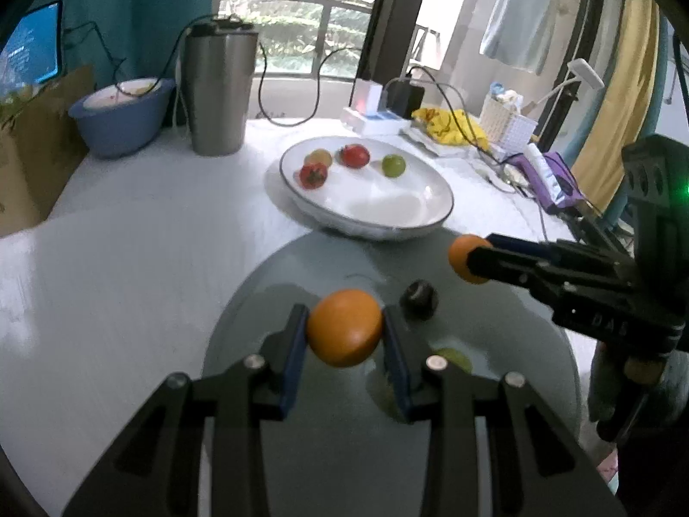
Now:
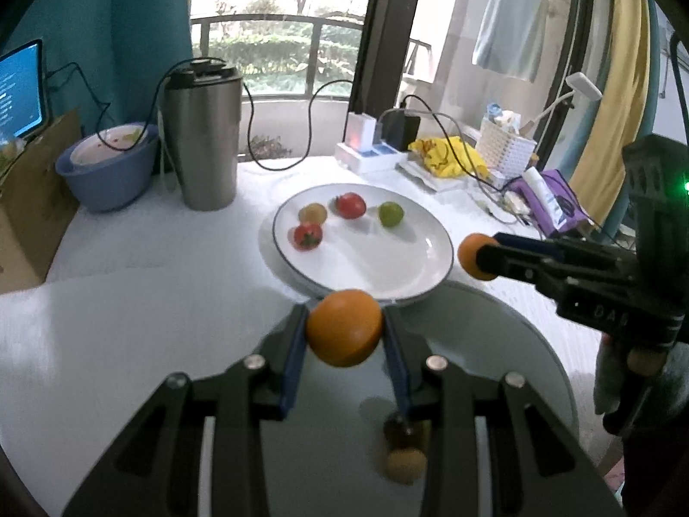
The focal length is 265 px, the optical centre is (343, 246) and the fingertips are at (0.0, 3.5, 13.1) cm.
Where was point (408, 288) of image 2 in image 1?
[408, 224]
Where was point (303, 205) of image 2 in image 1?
[309, 151]
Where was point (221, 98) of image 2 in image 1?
[238, 49]
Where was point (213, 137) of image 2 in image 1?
[227, 84]
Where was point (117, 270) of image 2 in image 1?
[122, 205]
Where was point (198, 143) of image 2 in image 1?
[214, 88]
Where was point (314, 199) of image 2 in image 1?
[321, 146]
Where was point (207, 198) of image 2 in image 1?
[215, 143]
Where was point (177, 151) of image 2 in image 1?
[192, 96]
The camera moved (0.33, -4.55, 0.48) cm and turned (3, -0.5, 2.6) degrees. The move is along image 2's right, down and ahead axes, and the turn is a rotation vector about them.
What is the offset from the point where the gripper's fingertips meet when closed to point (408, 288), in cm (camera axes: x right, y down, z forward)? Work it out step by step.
Match in image 1: (408, 224)
Lens distortion: small
Without the rotation = (408, 224) rotated by (-3, 0.5, -2.6) degrees = (409, 235)
Shift in y = 235 - 288 = -53 px
Pixels from centre = 235 - 246 = -11 px
Depth = (focal length · move down - pixels from centre · move ahead) / shift = (265 · (-4.55) - (-11) · 0.48) / (-53) = (-1205.75 - (-5.28)) / (-53) = -1200.47 / (-53) = 22.7 cm
Right of the camera ≈ 5.8 cm
Down from the camera ≈ 3.7 cm
From the fingertips = (right, down, depth) - fingertips = (5.8, 3.7, 22.7) - (0.0, 3.5, 13.1) = (5.8, 0.2, 9.6) cm
Between the fingers? no
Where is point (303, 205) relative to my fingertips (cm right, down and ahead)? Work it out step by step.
Match in image 1: (309, 151)
Lens distortion: too large to triangulate
Estimated depth ≈ 28.2 cm
Right of the camera = (x - centre x) · depth / focal length = (303 - 343) · 28.2 / 265 = -4.3 cm
Down from the camera = (y - centre y) · depth / focal length = (205 - 246) · 28.2 / 265 = -4.4 cm
From the fingertips = (right, down, depth) - fingertips = (-4.3, -4.4, 28.2) - (0.0, 3.5, 13.1) = (-4.3, -7.9, 15.1) cm
Between the fingers? no
